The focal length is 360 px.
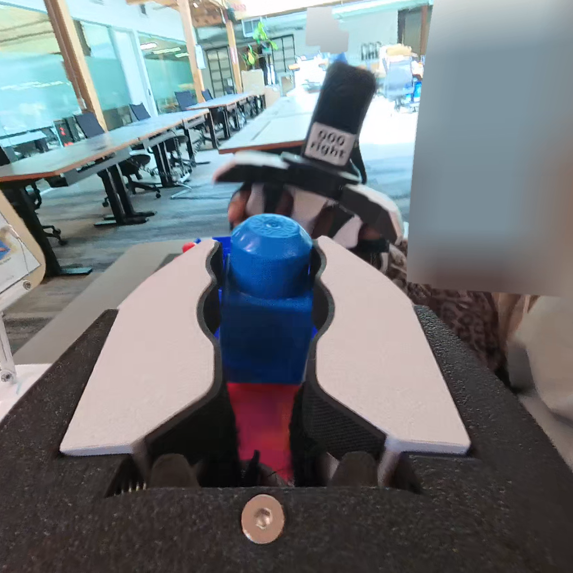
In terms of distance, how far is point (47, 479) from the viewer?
58mm

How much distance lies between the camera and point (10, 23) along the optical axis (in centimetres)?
448.4

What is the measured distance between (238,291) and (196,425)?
2.19 inches

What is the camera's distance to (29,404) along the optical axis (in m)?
0.068

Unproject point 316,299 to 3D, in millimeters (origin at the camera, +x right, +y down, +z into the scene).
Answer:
(8, 3, 105)

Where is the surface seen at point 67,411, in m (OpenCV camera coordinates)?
(-0.042, 0.024, 0.067)

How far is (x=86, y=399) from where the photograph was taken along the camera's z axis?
0.070 m

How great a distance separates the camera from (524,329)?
375 millimetres

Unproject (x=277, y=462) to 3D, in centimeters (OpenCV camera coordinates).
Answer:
(-0.4, 5.7, 12.2)

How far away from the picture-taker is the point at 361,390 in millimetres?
74

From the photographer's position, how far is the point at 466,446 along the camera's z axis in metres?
0.066

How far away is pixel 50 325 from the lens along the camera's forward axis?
0.687 metres

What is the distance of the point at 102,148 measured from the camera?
2664 millimetres
